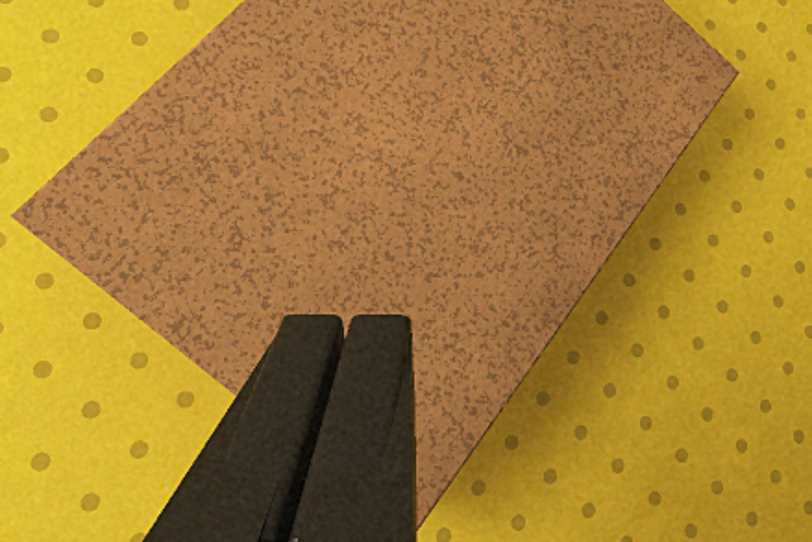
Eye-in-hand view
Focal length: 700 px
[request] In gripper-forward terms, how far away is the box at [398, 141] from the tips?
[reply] approximately 87 millimetres
